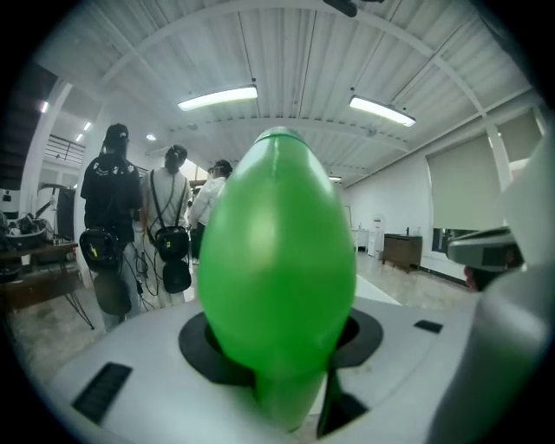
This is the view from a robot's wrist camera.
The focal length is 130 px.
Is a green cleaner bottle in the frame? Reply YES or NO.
YES
